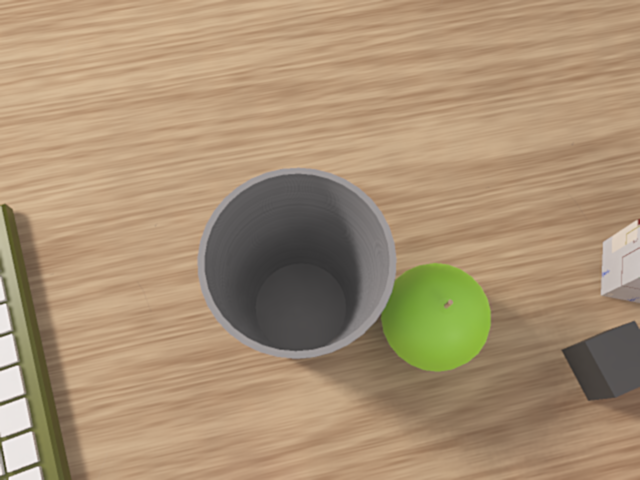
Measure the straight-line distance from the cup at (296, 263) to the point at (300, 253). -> 1.5 cm
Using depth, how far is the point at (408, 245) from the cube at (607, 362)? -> 13.2 cm
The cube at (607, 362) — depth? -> 31.7 cm
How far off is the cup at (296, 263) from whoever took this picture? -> 36.2 cm
